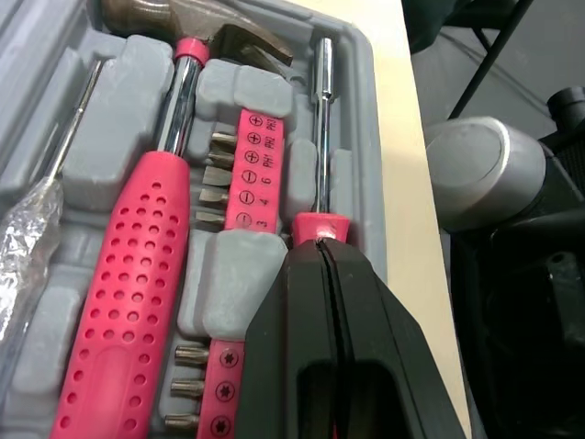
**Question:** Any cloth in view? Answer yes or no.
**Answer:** No.

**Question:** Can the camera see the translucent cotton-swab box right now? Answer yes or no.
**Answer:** No.

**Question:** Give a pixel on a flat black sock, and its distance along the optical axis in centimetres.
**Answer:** I can't find the flat black sock in this picture.

